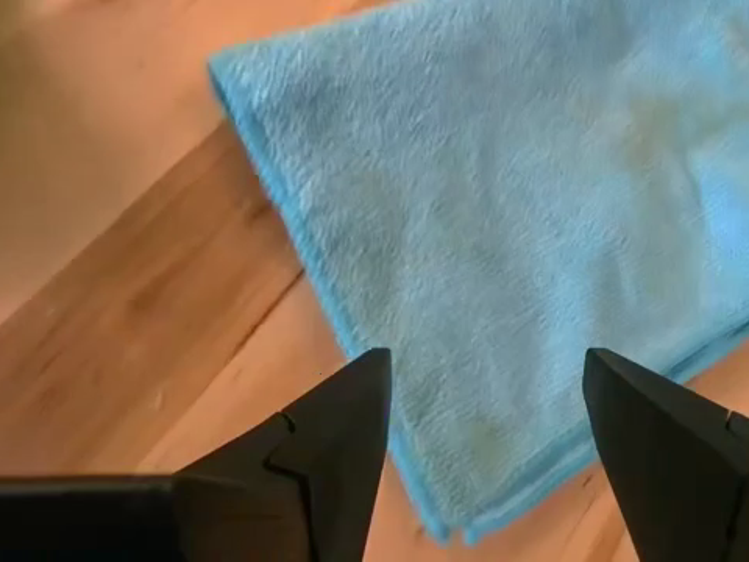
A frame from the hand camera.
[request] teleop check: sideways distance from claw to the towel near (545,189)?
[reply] Roughly 2.3 centimeters right for the towel near (545,189).
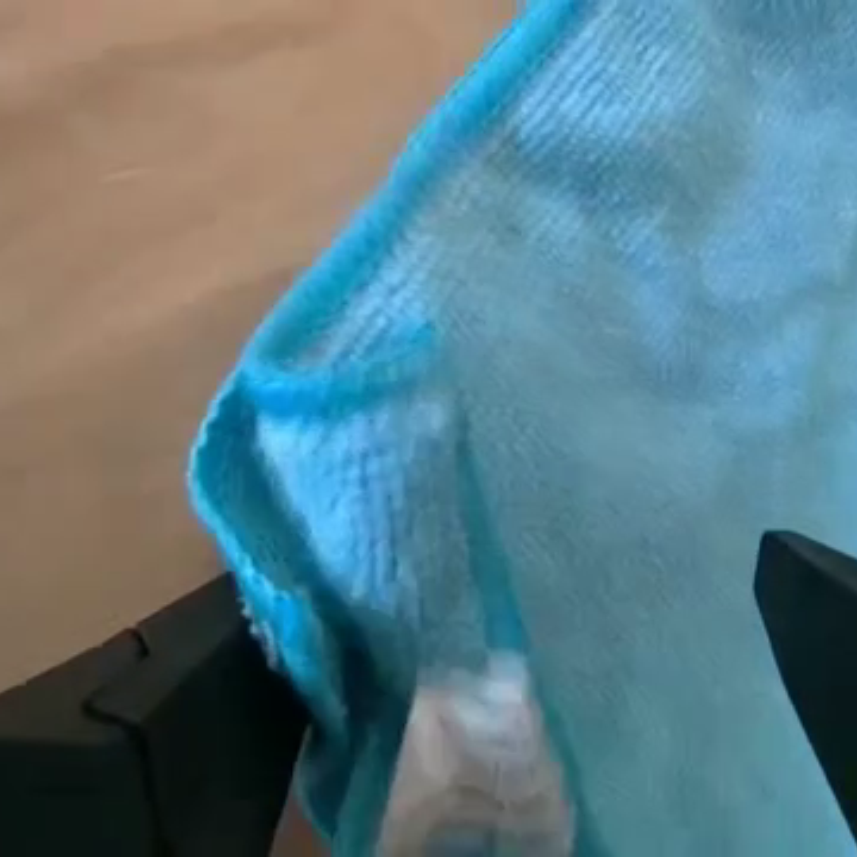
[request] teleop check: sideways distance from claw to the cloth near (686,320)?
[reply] Roughly 2.4 centimeters right for the cloth near (686,320).
